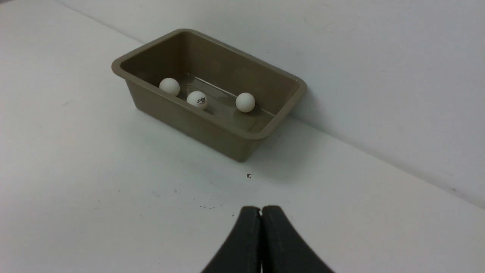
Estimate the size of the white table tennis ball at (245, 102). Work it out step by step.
True size ≈ 4.0 cm
Opposite edges: (245, 92), (245, 112)
Size in the image = 112 − 92 = 20 px
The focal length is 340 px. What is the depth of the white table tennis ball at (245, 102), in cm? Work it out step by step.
Distance from the camera = focal length × true size / size in the image = 340 × 4.0 / 20 = 68.0 cm
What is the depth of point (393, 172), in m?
0.668
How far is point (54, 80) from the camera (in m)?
0.676
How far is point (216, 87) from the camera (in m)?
0.763
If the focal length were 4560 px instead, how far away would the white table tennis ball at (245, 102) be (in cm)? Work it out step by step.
Distance from the camera = focal length × true size / size in the image = 4560 × 4.0 / 20 = 912.0 cm
